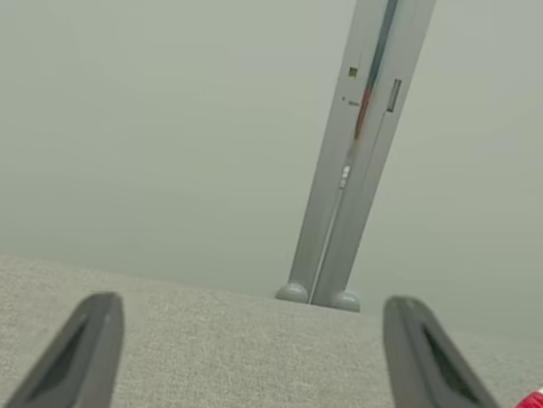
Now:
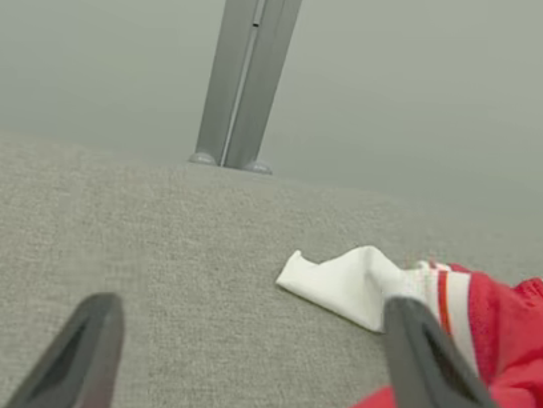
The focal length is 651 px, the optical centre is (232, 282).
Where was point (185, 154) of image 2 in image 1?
[275, 290]
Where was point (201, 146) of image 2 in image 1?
[291, 283]
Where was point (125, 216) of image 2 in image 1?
[246, 364]
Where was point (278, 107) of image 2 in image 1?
[367, 245]
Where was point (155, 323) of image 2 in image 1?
out of view
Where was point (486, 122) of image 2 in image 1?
out of view
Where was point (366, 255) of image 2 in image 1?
out of view
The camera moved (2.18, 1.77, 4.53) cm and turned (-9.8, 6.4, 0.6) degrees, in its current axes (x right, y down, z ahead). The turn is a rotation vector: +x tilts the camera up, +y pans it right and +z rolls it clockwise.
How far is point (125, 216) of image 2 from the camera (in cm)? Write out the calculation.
In image 1: (246, 364)
Lens distortion: small
Without the rotation = (246, 364) rotated by (9.8, -6.4, -0.6) degrees = (173, 252)
Parallax in x = 173 - 125 = 48 px
Pixels from centre = 173 - 232 = -59 px
Depth = (focal length × move right - pixels from centre × move ahead) / parallax = (651 × 2.18 - (-59) × 4.53) / 48 = (1419.18 - (-267.27)) / 48 = 1686.45 / 48 = 35.1 cm
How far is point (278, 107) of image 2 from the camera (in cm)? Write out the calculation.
In image 1: (367, 245)
Lens distortion: small
Without the rotation = (367, 245) rotated by (9.8, -6.4, -0.6) degrees = (294, 132)
Parallax in y = 132 - 107 = 25 px
Pixels from centre = 132 - 282 = -150 px
Depth = (focal length × move down - pixels from centre × move ahead) / parallax = (651 × 1.77 - (-150) × 4.53) / 25 = (1152.27 - (-679.5)) / 25 = 1831.77 / 25 = 73.3 cm
